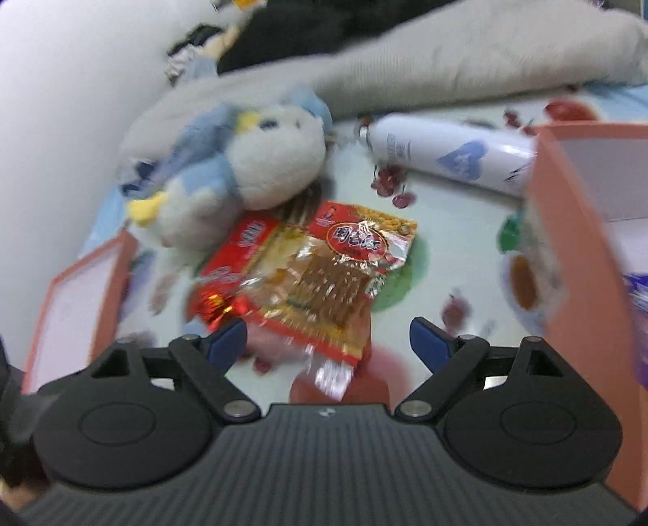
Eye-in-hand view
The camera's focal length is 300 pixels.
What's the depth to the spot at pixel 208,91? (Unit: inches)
21.1 inches
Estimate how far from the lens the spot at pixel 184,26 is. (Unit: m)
1.405 meters
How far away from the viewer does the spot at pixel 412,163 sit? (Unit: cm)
29.7 centimeters
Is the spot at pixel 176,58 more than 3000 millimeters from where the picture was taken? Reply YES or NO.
NO
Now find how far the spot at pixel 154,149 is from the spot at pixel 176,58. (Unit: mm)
1232 millimeters
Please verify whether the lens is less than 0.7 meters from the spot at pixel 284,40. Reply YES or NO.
YES
